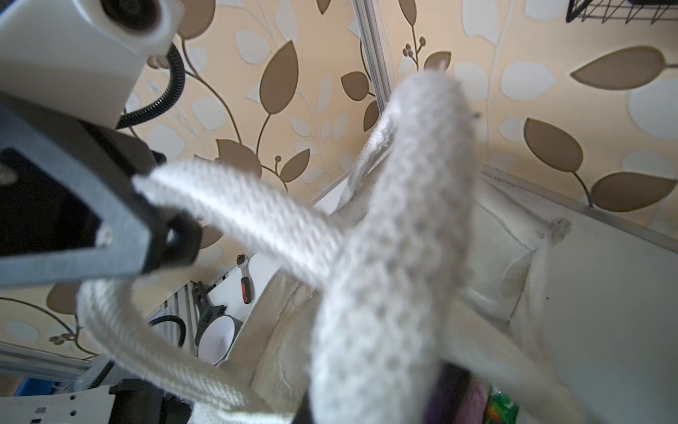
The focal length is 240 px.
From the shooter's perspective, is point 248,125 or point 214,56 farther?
point 248,125

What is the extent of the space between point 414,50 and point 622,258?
51.7 cm

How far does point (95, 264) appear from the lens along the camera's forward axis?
7.6cm

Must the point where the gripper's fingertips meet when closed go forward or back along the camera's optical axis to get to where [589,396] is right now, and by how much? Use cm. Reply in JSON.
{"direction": "forward", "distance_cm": 18.9}

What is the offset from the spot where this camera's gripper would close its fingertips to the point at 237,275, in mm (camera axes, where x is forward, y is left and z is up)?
(515, 281, -115)

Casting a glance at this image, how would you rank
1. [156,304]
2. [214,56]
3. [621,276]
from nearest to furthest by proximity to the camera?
1. [621,276]
2. [214,56]
3. [156,304]

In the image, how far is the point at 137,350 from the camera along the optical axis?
8.6cm

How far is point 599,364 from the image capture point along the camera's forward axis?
29.8cm

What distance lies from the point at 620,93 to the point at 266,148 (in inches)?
24.91

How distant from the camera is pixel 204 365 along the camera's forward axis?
7.0cm

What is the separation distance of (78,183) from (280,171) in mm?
582

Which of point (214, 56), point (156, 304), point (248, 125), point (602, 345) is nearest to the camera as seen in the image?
point (602, 345)

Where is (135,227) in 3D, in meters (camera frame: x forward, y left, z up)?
(0.074, 0.067, -0.006)

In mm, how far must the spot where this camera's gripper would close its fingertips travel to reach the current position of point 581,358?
392

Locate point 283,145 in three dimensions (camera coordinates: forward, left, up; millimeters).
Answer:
(619, 167, 150)

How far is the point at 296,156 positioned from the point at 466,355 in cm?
63.8

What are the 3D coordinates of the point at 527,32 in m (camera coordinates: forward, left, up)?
(0.355, -0.268, 0.244)

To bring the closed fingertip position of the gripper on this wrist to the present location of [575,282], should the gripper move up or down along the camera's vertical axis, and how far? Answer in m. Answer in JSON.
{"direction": "down", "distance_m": 0.057}

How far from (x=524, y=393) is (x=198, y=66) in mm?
597

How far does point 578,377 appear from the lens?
11.69 inches

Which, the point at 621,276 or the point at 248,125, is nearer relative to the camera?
the point at 621,276

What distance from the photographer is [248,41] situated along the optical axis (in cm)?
48.3

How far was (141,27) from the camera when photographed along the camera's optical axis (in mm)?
109

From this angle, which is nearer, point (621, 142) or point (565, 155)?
point (621, 142)

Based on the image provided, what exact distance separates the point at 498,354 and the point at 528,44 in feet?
1.528

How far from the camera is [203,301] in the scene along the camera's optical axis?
59.3 centimetres

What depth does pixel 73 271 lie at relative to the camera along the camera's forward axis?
0.078m
